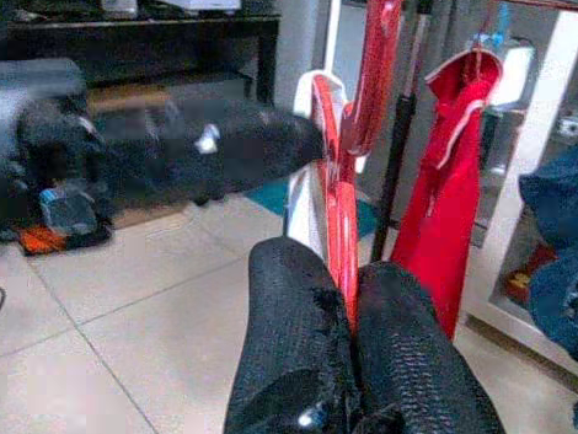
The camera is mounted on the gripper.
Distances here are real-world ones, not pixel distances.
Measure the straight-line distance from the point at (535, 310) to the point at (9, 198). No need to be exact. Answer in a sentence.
The distance from the point at (535, 310) to the point at (9, 198) is 76 centimeters.
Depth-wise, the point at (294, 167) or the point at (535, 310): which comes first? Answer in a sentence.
Of the point at (294, 167) and the point at (535, 310), the one in front from the camera's view is the point at (294, 167).
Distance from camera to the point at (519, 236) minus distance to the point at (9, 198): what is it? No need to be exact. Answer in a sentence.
The front-to-back separation from the point at (9, 198) back to the point at (519, 236) is 107 centimeters.
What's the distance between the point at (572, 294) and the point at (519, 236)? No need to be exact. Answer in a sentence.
distance from the point at (572, 294) to the point at (519, 236) is roughly 72 centimeters
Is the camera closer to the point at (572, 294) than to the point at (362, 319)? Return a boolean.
False
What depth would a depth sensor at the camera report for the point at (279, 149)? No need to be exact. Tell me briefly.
The depth of the point at (279, 149) is 17 centimeters.
